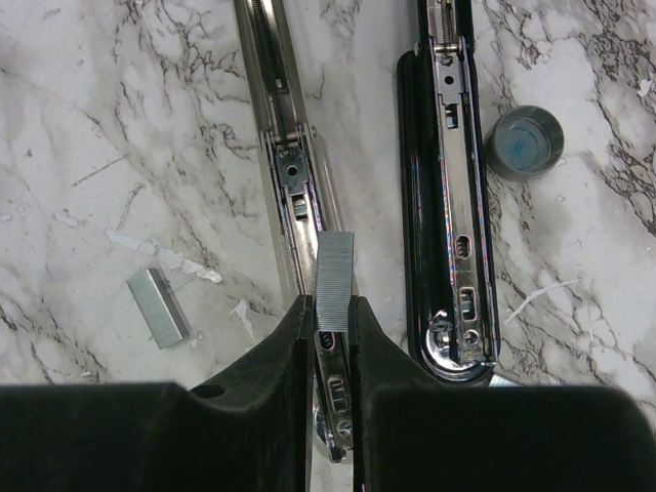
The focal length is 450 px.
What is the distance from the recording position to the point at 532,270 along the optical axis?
0.676 ft

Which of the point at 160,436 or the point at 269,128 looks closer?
the point at 160,436

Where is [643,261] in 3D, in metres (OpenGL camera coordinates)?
(0.151, -0.008, -0.203)

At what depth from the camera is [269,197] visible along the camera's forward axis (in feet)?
0.70

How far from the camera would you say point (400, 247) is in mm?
211

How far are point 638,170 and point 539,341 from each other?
9.6 cm

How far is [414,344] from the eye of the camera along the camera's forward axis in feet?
0.66

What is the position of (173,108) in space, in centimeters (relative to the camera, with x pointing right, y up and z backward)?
(-7.5, 6.7, -22.1)

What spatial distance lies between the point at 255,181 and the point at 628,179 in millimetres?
180

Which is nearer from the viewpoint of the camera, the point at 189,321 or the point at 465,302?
the point at 465,302

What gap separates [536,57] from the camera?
0.21 m

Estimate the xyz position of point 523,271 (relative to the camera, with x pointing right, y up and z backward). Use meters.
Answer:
(0.093, -0.012, -0.206)

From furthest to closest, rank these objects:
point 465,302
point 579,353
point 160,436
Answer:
point 579,353, point 465,302, point 160,436

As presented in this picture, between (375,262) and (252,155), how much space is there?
0.08 meters

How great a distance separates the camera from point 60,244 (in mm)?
221

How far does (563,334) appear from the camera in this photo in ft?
0.67

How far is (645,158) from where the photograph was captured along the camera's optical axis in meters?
0.20

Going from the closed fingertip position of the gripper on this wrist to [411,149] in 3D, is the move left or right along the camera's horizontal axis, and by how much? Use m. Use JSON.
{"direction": "right", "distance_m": 0.035}

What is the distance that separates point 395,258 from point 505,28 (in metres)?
0.13

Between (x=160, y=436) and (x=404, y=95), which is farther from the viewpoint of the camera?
(x=404, y=95)

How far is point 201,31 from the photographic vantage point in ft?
0.73

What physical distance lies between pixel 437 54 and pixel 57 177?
0.19 metres

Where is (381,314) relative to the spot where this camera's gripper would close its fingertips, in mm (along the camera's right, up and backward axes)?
(23, -12, -60)

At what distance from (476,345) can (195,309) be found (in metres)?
0.13

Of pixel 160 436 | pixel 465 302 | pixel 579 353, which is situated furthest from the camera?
pixel 579 353

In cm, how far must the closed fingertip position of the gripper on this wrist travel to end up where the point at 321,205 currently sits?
5.7

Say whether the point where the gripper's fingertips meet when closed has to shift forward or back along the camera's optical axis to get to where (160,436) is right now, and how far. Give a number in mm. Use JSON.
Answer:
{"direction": "back", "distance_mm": 113}
